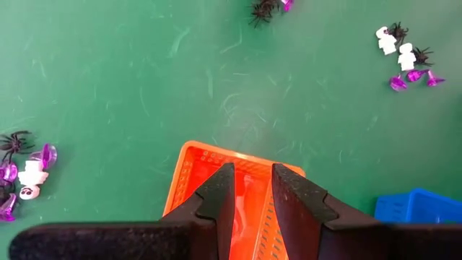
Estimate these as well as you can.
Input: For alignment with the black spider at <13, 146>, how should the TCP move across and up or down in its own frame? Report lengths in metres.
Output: Left 0.221 metres, down 0.033 metres
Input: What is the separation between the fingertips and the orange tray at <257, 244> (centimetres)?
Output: About 17.2 centimetres
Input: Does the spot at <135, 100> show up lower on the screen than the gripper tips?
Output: No
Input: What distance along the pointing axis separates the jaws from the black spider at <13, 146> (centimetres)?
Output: About 10.6 centimetres
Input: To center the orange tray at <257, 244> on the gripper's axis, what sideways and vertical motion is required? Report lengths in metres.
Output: Right 0.015 metres, down 0.142 metres
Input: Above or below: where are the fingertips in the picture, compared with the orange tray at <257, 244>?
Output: Above
